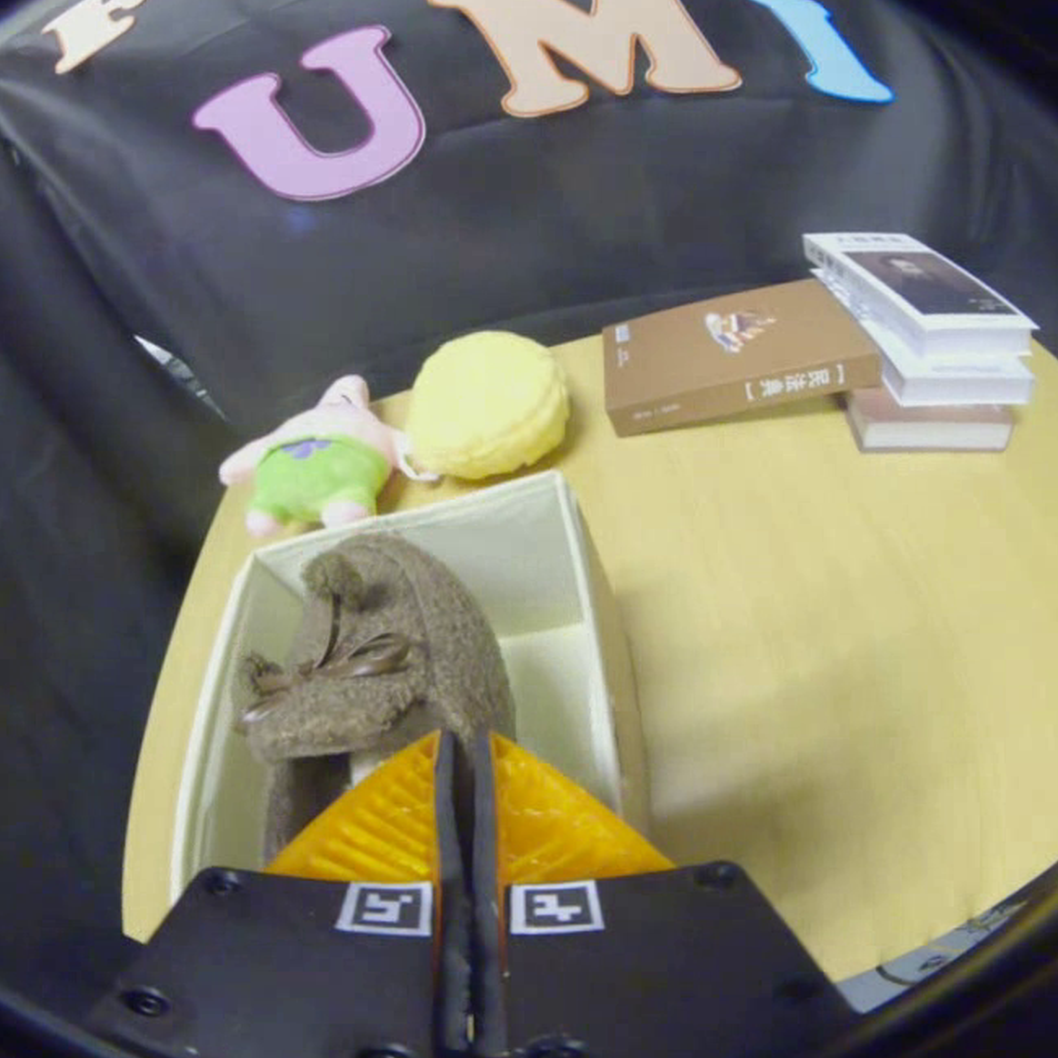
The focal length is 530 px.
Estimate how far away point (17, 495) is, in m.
0.48
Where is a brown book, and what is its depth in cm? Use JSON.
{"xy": [765, 347], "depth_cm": 42.1}
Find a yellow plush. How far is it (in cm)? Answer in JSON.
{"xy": [492, 383], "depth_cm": 46.9}
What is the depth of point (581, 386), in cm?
56.5
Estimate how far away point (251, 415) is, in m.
0.92
